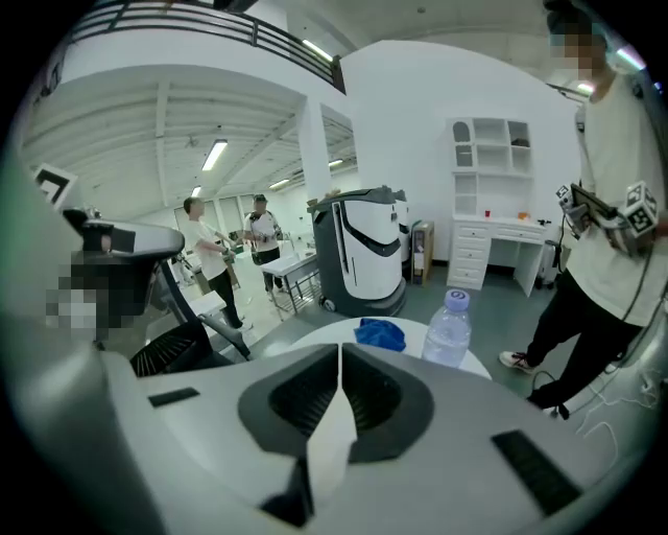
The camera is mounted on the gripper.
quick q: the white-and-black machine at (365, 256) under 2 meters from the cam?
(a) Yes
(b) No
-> a
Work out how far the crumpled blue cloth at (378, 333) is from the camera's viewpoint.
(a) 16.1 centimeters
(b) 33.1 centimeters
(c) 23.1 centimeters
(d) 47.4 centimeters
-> b
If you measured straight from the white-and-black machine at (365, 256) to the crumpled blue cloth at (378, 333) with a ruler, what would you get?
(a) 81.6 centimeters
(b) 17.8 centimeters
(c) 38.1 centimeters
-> a
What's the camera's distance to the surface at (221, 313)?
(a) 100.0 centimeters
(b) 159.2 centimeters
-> a
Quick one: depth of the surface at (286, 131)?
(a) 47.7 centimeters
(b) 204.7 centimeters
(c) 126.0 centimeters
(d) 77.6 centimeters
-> b
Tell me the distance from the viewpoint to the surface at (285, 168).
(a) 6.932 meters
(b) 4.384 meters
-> b
